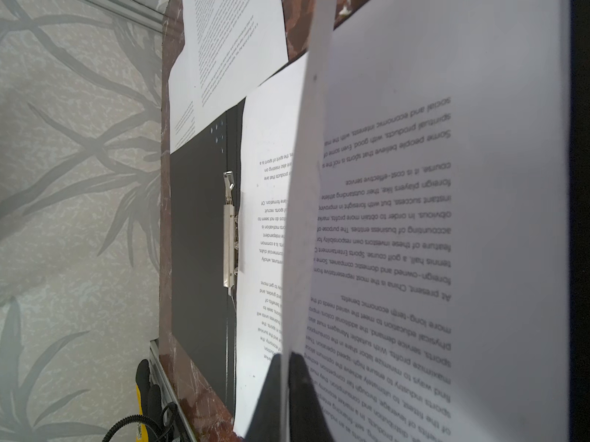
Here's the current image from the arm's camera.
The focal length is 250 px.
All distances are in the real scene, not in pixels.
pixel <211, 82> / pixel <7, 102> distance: 45.0 cm
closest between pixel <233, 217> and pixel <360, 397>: pixel <360, 397>
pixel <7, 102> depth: 44.0 cm
